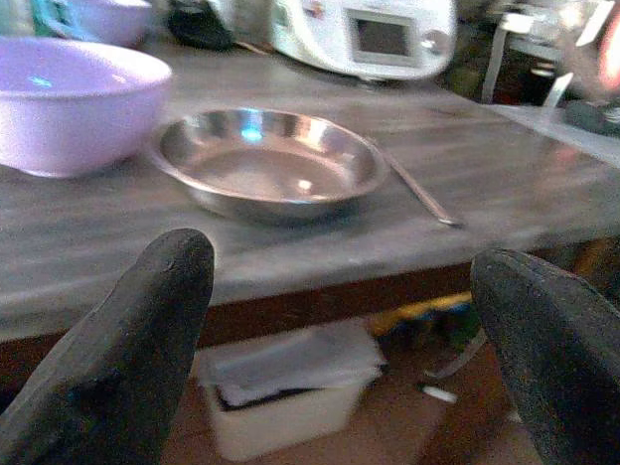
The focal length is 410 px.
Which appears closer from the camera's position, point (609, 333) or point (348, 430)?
point (609, 333)

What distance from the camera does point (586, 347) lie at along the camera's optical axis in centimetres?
6.4

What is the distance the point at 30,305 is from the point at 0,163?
12.2cm

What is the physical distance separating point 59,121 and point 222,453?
805mm

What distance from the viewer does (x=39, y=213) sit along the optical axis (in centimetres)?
23.0

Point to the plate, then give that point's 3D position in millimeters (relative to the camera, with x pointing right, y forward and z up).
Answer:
[268,163], at (-31, 310, 53)

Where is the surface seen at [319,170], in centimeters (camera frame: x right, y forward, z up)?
(0.7, 31.6, 4.8)

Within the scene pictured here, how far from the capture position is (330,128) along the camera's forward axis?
33.2cm

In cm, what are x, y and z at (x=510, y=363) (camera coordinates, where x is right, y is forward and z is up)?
(4.1, 8.2, -2.7)

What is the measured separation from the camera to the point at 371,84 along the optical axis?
60.7cm

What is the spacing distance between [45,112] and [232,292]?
5.34 inches

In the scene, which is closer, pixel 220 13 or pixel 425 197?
pixel 425 197

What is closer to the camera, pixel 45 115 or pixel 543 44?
pixel 45 115

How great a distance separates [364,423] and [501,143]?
0.712 m

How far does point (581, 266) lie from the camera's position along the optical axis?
34.9 centimetres

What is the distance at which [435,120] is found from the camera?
0.502 m

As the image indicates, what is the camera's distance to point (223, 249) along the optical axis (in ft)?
0.743

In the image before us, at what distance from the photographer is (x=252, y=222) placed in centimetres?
25.2
